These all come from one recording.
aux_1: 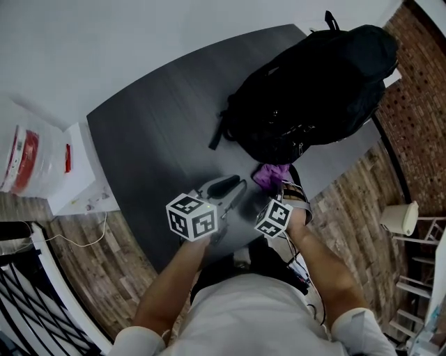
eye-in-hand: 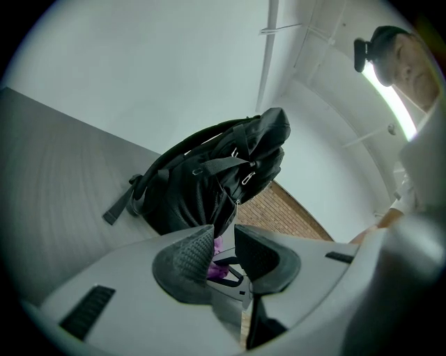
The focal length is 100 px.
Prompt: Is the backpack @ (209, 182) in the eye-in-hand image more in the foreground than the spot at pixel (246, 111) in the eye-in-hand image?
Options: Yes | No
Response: Yes

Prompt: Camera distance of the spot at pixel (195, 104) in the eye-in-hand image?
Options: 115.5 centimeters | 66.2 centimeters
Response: 66.2 centimeters

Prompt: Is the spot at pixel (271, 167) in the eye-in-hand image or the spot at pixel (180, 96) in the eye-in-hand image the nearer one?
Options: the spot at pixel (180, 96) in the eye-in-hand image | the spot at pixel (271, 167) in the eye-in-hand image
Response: the spot at pixel (271, 167) in the eye-in-hand image

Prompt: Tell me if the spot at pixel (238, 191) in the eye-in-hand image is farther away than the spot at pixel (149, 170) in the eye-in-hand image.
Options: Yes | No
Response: Yes

